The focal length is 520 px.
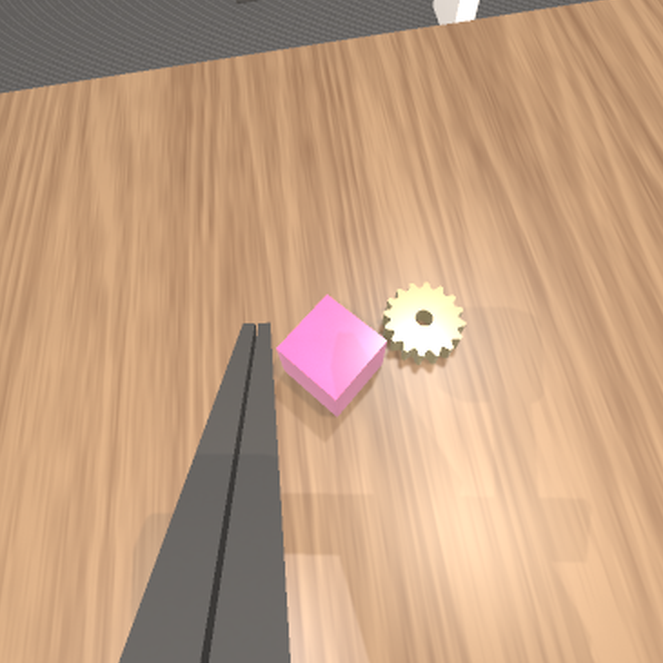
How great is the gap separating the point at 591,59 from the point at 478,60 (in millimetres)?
78

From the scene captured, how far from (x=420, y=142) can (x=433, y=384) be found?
0.17 metres

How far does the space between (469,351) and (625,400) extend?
0.257 ft

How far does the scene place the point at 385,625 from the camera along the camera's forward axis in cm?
25.2

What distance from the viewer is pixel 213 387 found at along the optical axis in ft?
0.95

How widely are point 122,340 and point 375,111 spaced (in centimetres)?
23.4

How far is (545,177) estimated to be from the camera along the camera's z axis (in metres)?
0.34

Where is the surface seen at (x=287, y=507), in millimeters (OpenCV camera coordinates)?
(-23, 86, 269)

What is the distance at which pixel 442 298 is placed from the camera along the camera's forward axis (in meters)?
0.29

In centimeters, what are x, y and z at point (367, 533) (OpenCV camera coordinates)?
(1.6, 9.5, 26.5)

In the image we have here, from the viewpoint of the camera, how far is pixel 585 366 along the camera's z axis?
0.29m

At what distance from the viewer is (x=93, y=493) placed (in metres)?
0.27

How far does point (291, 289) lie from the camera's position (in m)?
0.31

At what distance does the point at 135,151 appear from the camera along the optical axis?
353mm
